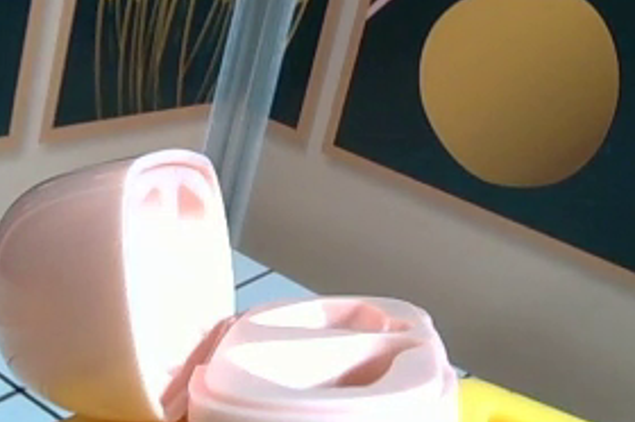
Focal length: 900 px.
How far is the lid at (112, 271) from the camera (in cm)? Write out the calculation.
Real size ≈ 2.0 cm
Endpoints: (112, 164), (112, 418)
Apparent size = 418 − 164 = 254 px
Depth = focal length × real size ÷ apparent size = 900 × 2.0 ÷ 254 = 7.1 cm
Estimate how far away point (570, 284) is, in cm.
76.0
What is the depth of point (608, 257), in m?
0.743
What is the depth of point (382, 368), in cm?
7.2
